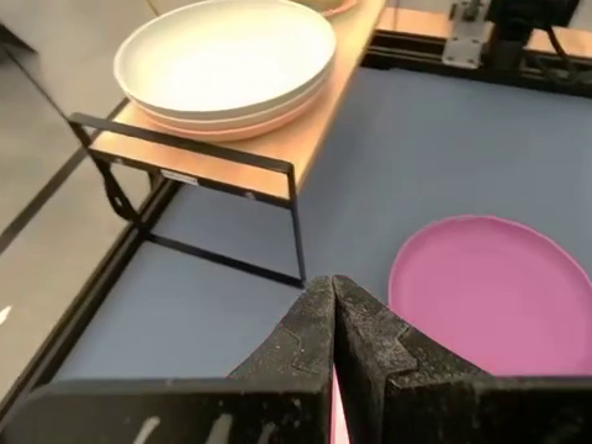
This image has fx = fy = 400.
Give me the depth of the spot at x=237, y=84. I need it in millimeters.

369

Of the spot at x=273, y=254 and the spot at x=336, y=147, which has the smaller depth?

spot at x=273, y=254

I'm trying to figure out if the spot at x=482, y=20 or the spot at x=545, y=172 is closer to the camera. Which?

spot at x=545, y=172

What's the camera depth reading for the spot at x=225, y=408? I need it in millimeters.

35

I want to know how far the spot at x=242, y=78 is from the camera. I need it in millimeters.

374

